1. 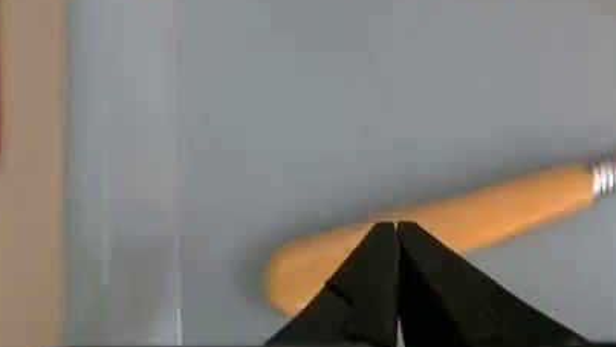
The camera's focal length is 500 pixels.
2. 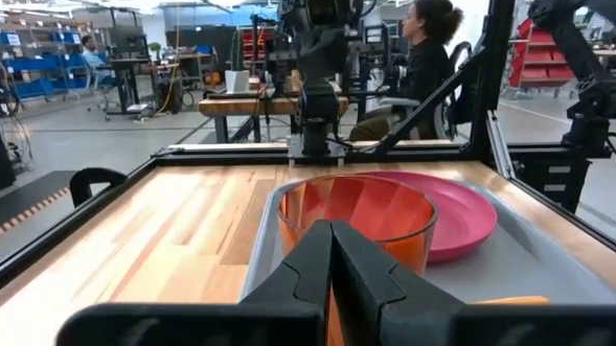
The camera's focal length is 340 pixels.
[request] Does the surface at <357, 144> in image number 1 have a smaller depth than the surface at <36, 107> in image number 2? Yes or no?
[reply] yes
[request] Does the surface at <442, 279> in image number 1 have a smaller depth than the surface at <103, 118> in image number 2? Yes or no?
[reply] yes
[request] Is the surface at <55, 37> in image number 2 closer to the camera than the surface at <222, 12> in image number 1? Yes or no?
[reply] no
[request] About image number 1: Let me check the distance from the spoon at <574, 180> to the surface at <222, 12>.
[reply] 108 mm
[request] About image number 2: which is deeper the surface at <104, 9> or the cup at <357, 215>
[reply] the surface at <104, 9>
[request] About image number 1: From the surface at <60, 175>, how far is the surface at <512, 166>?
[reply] 122 mm
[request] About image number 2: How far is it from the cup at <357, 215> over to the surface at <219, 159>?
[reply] 577 mm
